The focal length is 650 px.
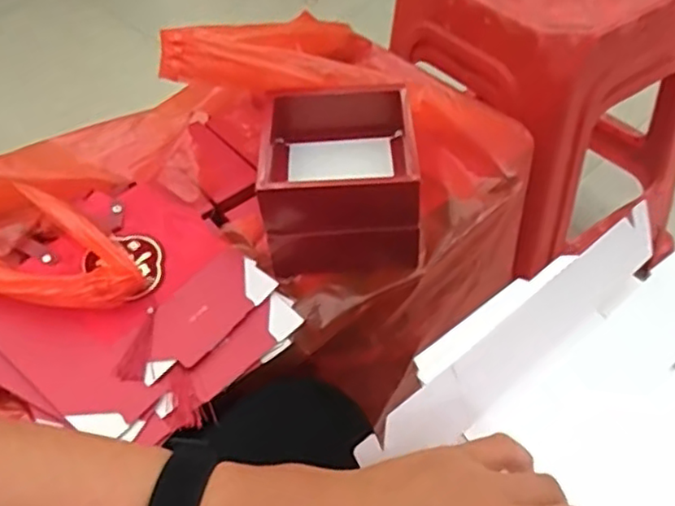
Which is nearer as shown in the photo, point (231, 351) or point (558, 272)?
point (558, 272)

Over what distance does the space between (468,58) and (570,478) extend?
0.514 meters

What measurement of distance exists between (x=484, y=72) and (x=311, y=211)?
0.321 meters

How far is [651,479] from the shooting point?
1.236ft

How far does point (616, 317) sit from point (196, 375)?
1.017 feet

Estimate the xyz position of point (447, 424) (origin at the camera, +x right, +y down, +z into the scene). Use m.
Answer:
(0.062, 0.097, 0.366)

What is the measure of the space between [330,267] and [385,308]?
0.062 m

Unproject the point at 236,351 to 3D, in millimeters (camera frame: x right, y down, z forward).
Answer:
(-82, 79, 520)

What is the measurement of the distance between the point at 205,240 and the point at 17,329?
168mm

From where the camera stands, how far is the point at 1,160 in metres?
0.584

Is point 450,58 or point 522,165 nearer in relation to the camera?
point 522,165

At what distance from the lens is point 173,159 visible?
64.5cm

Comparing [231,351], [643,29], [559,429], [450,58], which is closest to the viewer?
[559,429]

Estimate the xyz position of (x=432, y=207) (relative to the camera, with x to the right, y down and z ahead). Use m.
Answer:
(0.092, -0.045, 0.627)

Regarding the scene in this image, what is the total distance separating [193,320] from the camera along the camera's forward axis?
0.529 meters

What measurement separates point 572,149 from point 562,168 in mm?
25

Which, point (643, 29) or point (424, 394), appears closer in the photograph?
point (424, 394)

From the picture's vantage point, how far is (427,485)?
29.2 centimetres

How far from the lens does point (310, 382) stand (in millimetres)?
543

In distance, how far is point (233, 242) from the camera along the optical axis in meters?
0.613

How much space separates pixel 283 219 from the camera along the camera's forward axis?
542mm

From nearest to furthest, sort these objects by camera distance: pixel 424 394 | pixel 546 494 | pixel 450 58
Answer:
pixel 546 494 → pixel 424 394 → pixel 450 58

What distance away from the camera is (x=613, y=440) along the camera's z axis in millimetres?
387
